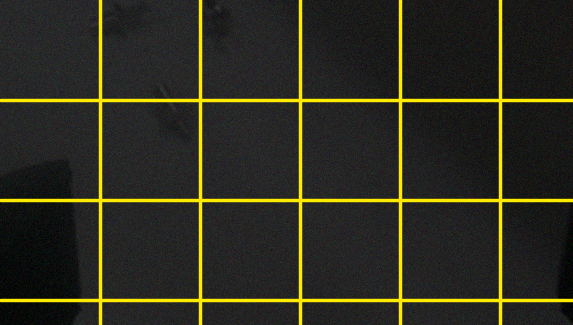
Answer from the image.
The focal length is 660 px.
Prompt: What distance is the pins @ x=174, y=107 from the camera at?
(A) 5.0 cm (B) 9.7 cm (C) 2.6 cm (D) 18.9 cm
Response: D

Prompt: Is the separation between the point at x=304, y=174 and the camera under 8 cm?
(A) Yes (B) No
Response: B

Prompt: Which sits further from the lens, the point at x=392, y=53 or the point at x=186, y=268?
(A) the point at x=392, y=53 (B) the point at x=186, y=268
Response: A

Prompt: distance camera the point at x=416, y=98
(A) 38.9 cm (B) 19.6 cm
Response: B

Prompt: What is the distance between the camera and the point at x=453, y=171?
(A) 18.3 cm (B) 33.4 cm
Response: A

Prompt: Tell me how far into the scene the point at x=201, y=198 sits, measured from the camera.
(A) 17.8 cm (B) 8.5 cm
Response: A

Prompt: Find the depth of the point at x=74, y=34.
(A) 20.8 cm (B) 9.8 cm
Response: A

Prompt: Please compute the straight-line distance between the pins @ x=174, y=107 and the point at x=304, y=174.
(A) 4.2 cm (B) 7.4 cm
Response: A

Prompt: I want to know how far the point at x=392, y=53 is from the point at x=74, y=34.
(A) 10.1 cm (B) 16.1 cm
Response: A

